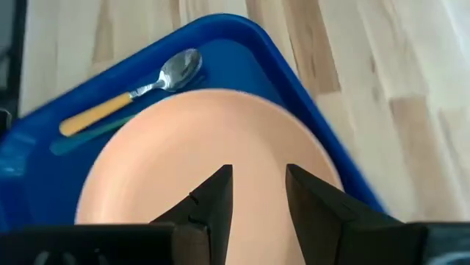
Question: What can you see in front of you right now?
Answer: I see a pale peach plate and a spoon with a metal bowl on a blue tray, with my black gripper fingers at the bottom of the view.

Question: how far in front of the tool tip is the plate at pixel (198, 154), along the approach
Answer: Around 0.139 m.

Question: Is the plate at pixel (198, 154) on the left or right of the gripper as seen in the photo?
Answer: Left.

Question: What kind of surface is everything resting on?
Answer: A light wooden surface.

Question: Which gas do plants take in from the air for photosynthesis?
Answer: Carbon dioxide.

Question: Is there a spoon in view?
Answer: Yes, there is.

